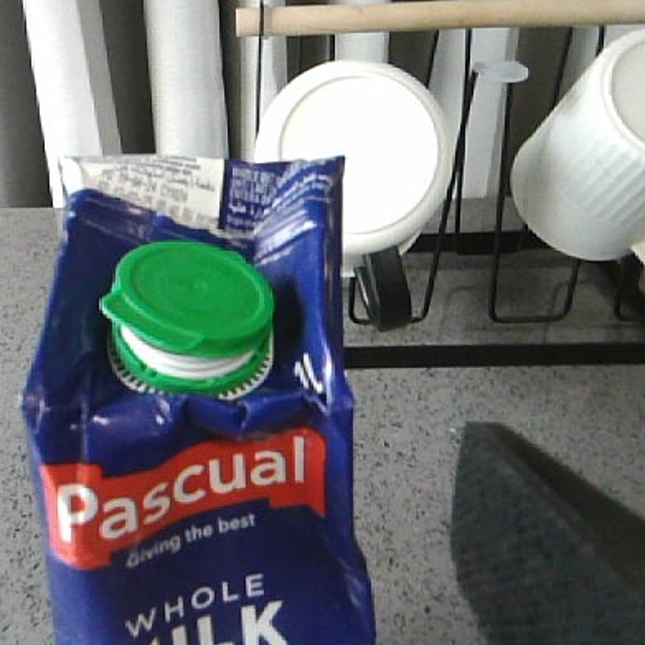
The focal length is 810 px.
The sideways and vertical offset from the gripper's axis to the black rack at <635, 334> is 22.1 cm to the right and 11.0 cm down.
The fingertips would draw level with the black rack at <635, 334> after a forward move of 30.7 cm.
